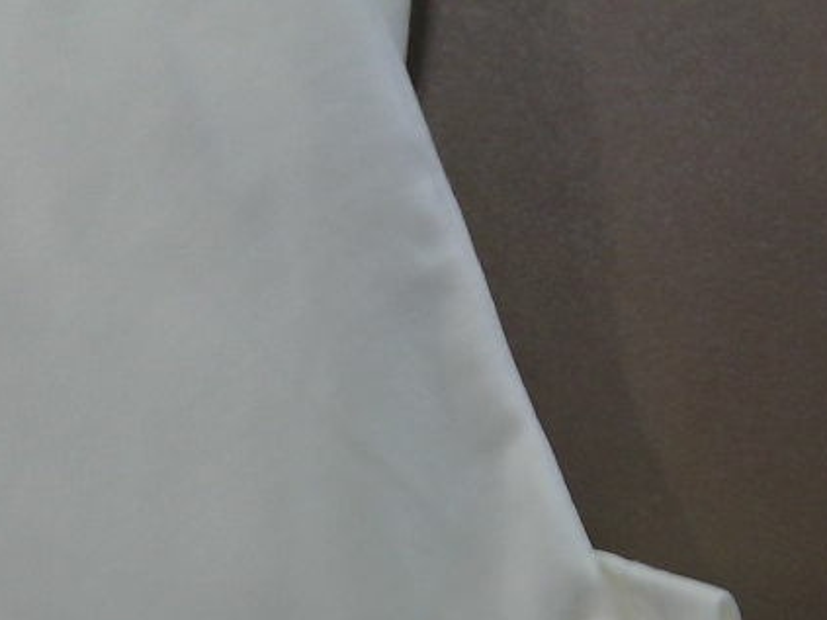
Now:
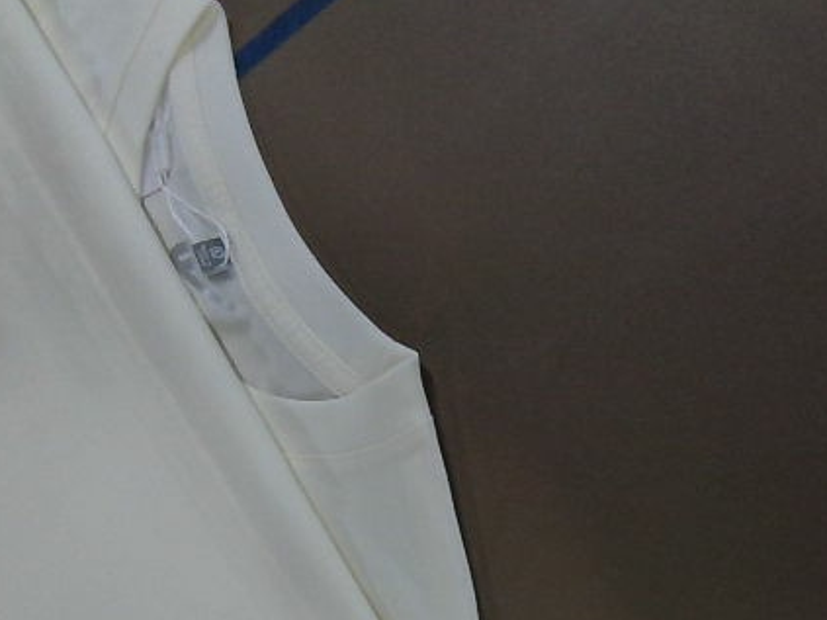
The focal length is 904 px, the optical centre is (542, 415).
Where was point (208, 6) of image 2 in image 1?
out of view
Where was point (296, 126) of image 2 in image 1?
out of view
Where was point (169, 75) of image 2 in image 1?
out of view
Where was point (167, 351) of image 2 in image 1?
out of view
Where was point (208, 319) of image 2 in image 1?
out of view
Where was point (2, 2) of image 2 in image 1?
out of view
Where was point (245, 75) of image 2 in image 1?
out of view
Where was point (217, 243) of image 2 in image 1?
out of view
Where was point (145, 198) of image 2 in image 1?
out of view
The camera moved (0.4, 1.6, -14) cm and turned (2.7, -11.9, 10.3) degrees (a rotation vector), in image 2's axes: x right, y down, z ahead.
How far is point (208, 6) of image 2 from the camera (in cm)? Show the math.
Match in image 1: out of view, so can't triangulate
Depth ≈ 34.9 cm
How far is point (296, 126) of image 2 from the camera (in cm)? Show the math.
Match in image 1: out of view, so can't triangulate
Depth ≈ 33.8 cm
